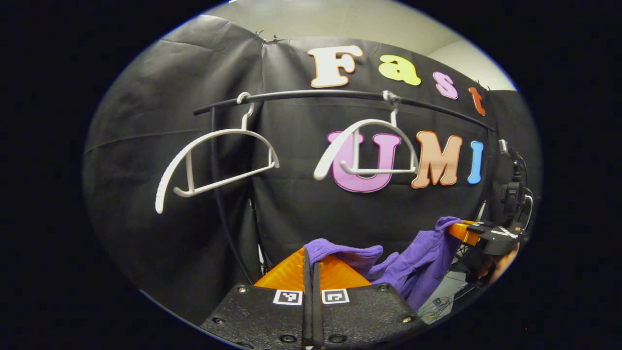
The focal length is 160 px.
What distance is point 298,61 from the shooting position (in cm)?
56.8

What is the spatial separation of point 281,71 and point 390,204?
88.4 centimetres

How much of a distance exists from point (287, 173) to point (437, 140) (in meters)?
0.716

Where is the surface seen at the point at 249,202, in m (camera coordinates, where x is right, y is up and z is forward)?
(-0.272, -0.125, 0.643)

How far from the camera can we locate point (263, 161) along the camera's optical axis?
24.96 inches

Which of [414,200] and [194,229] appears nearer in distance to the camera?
[194,229]

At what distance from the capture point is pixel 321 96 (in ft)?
0.824

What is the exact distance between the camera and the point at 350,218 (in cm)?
64.9

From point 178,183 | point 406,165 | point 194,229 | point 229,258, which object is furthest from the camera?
point 406,165

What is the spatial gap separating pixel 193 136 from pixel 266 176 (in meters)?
0.372

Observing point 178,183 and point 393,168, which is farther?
point 393,168

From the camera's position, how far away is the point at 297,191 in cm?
65.1

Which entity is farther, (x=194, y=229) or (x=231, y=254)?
(x=231, y=254)

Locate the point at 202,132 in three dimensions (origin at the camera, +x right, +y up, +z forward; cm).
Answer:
(-30.7, 14.5, 34.5)

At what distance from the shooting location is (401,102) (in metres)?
0.253

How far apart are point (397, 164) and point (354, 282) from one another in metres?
0.647

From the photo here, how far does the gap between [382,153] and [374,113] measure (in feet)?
0.650

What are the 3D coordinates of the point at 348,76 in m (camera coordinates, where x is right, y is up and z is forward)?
(0.169, 0.521, 0.551)

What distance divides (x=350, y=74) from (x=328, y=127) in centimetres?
32.4

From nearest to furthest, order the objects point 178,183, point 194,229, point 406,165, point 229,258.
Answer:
point 178,183, point 194,229, point 229,258, point 406,165

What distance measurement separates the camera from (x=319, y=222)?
0.661 metres

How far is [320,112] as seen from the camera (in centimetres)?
60.9

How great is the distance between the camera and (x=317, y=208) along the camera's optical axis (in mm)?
654
